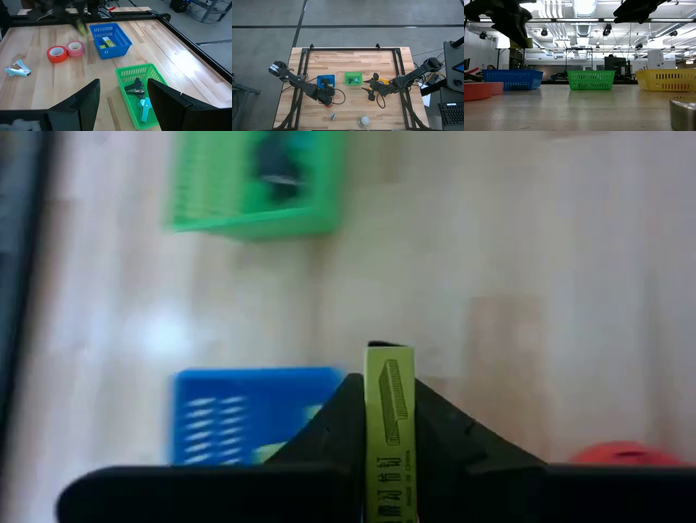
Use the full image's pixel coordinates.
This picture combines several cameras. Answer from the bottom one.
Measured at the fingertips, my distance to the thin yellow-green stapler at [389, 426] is 2.9 cm.
